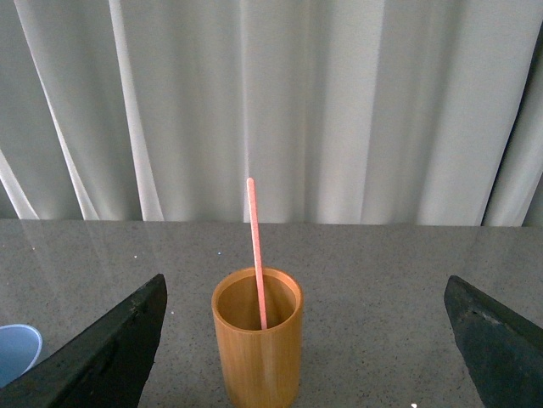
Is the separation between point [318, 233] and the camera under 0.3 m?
No
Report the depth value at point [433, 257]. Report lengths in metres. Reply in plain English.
Relative to the camera, point [433, 257] sits at a depth of 0.562 m.
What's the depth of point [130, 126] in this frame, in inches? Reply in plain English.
Point [130, 126] is at a depth of 21.8 in.
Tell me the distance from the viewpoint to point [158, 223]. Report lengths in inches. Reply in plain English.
Relative to the camera, point [158, 223] sits at a depth of 26.1 in.
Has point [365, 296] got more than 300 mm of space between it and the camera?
Yes
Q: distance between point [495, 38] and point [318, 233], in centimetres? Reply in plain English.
As the crow flies, point [495, 38] to point [318, 233] is 40.0 cm.
